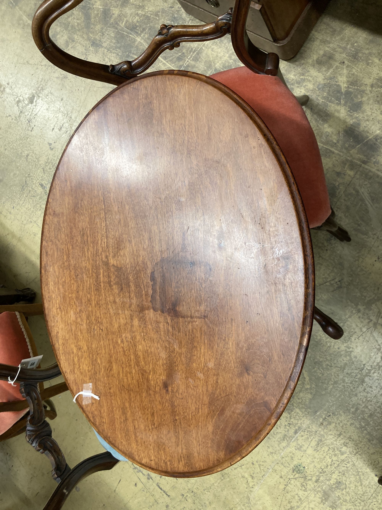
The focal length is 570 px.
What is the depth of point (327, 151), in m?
1.758
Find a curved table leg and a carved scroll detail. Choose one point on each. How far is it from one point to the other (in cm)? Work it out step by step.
Curved table leg: pixel (328, 325), depth ≈ 155.7 cm
Carved scroll detail: pixel (172, 42), depth ≈ 129.0 cm
Difference in the image plane ≈ 79.6 cm
Depth difference = 155.7 - 129.0 = 26.7 cm
Total distance = √(difference in the image plane² + depth difference²) = √(79.6² + 26.7²) = 84.0 cm
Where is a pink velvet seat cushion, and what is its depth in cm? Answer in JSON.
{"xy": [286, 134], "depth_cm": 134.3}
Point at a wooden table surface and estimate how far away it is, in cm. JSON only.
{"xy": [178, 273], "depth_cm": 120.6}
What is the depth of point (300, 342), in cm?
107.7
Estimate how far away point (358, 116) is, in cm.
173.2
